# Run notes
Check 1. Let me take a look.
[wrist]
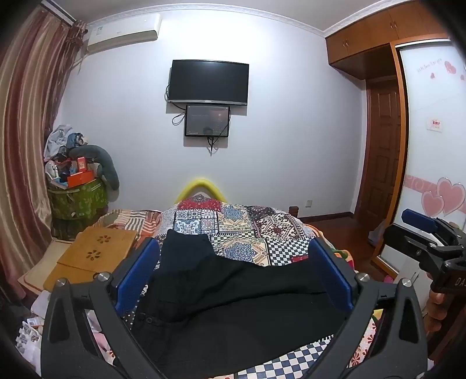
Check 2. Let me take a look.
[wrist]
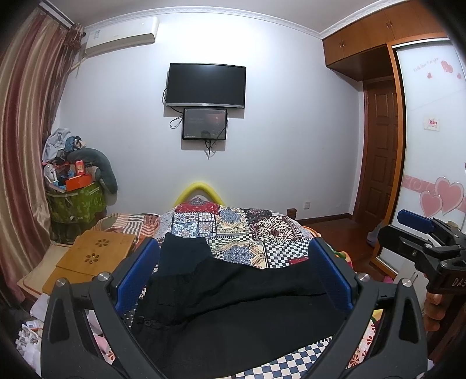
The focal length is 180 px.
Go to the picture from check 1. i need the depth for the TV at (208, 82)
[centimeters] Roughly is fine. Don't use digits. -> one hundred thirty-six centimetres
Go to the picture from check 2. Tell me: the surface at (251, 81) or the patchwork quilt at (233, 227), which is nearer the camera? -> the patchwork quilt at (233, 227)
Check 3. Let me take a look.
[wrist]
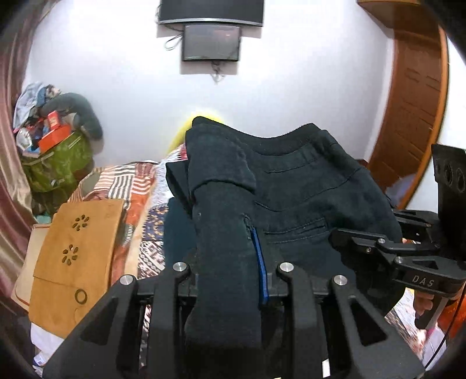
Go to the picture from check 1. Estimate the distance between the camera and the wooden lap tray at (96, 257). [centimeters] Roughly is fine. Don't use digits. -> fifty-four centimetres
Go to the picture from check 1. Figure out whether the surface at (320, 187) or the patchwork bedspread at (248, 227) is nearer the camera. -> the patchwork bedspread at (248, 227)
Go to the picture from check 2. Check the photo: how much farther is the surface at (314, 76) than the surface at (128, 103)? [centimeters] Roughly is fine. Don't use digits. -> thirty-one centimetres
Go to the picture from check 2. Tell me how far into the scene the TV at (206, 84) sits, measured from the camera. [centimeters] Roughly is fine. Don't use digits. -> one hundred thirty-eight centimetres
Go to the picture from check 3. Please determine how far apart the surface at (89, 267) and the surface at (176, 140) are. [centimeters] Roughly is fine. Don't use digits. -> one hundred fifteen centimetres
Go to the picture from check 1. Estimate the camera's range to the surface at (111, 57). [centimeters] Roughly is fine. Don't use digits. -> one hundred eleven centimetres
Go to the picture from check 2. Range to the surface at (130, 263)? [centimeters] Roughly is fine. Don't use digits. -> eight centimetres
